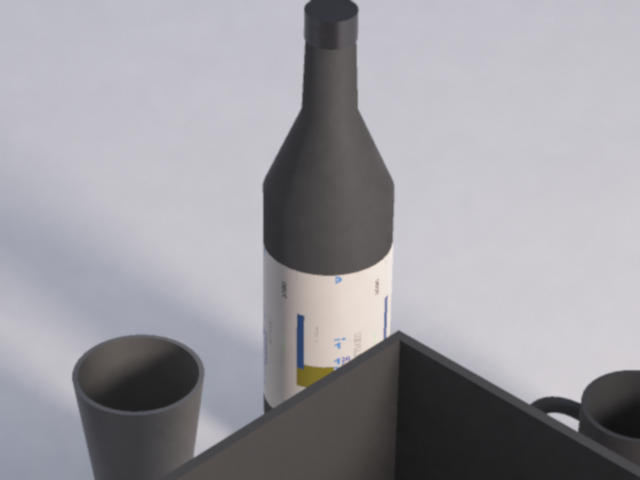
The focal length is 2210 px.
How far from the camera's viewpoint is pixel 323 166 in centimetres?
123.2

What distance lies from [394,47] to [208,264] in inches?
13.39

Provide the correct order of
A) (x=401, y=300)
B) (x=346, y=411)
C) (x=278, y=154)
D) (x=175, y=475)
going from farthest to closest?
(x=401, y=300)
(x=278, y=154)
(x=346, y=411)
(x=175, y=475)

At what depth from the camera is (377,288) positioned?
1279 millimetres

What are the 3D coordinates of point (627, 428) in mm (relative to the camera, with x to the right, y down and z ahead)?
(184, 112, 1318)

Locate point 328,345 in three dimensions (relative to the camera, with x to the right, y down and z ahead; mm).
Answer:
(5, 61, 1286)

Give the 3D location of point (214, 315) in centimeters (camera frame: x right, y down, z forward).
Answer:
(-7.1, 5.1, 148.0)

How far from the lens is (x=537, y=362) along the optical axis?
1.44 metres

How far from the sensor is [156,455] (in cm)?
126.7

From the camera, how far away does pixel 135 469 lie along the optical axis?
1272 mm

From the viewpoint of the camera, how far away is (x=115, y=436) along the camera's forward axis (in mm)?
1257

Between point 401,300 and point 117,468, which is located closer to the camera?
point 117,468

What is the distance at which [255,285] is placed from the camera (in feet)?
4.95

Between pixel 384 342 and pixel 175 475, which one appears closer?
pixel 175 475

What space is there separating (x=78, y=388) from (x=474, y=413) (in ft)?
0.94

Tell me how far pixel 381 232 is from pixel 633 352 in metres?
0.27

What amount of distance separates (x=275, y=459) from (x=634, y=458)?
11.00 inches

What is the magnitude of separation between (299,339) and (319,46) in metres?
0.18

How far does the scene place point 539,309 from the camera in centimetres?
149.0

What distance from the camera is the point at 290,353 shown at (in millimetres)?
1297

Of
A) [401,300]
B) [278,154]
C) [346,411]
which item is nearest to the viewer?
[346,411]

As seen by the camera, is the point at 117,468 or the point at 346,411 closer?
the point at 346,411

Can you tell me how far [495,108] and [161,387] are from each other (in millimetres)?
494
